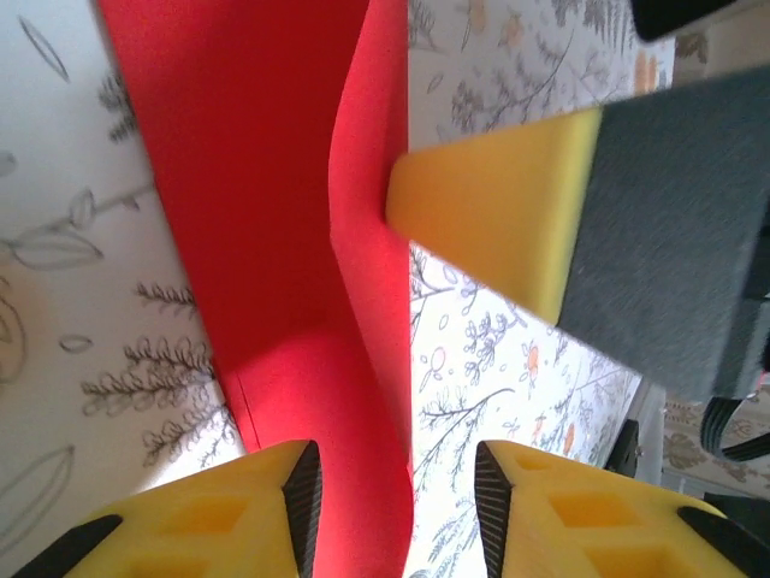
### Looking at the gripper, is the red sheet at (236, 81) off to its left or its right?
left

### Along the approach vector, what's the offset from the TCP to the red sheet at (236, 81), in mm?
30

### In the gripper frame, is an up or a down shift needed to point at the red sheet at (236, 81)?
up

